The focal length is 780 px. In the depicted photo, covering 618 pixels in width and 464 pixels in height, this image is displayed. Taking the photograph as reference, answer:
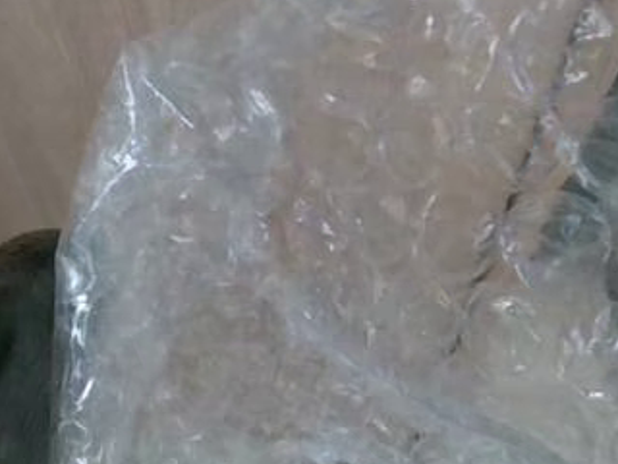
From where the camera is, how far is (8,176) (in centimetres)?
27.2

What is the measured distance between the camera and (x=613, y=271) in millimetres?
89

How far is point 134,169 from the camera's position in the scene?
0.092m

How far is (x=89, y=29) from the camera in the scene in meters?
0.212

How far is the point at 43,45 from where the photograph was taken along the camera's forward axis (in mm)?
217

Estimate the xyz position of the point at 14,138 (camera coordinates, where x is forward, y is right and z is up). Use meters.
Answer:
(0.253, -0.098, 0.031)

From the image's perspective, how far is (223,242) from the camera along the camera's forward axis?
0.096 meters

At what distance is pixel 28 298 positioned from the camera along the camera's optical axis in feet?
0.243

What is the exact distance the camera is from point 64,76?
0.228 metres

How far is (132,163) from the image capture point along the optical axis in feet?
0.304
